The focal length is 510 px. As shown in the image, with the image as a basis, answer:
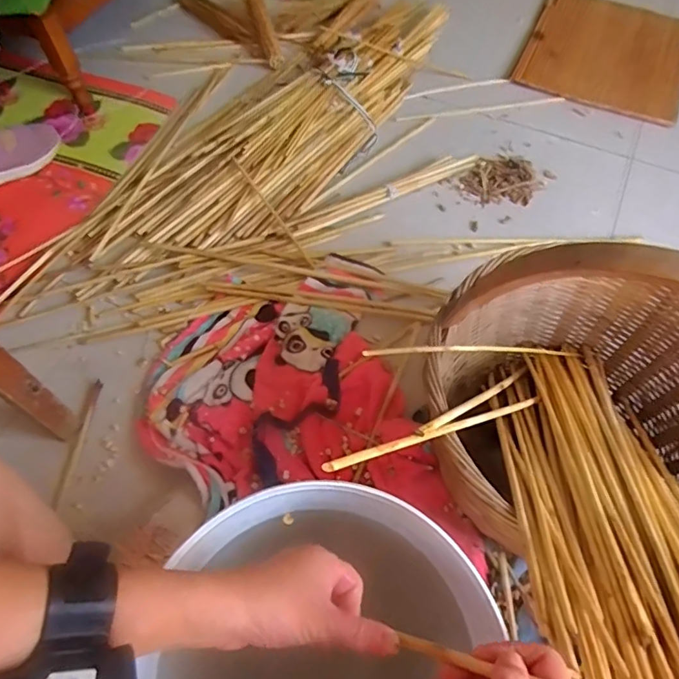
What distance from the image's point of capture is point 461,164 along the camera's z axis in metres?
1.103

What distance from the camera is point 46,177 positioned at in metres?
1.044

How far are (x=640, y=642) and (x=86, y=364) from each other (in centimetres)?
84.3

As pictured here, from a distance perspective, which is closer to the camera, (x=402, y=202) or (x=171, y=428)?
(x=171, y=428)

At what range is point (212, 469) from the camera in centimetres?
75.3

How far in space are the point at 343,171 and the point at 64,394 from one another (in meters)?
0.687

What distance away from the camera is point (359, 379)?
84.5 centimetres

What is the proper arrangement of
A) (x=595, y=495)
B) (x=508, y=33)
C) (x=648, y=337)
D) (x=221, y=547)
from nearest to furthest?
(x=221, y=547) < (x=595, y=495) < (x=648, y=337) < (x=508, y=33)

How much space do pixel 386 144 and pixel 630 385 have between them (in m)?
0.701

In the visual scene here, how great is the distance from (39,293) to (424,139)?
84.1cm

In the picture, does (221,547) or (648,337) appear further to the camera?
(648,337)

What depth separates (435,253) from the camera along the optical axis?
1.012m

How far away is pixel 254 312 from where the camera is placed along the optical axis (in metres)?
0.906

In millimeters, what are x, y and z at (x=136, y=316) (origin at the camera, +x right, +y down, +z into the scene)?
(-361, -41, 905)

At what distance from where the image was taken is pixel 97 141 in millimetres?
1137

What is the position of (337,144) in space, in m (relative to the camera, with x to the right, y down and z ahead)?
(-0.004, -0.423, 1.106)

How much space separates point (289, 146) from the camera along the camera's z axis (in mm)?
1075

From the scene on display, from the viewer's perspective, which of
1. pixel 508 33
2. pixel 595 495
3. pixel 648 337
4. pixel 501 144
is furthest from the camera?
pixel 508 33

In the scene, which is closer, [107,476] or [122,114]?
[107,476]

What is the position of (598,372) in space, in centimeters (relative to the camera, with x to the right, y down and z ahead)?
(36.5, 4.7, 71.7)

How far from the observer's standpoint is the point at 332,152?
109.3cm

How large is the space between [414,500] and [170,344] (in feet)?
1.585

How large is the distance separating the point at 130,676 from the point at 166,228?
86.9cm
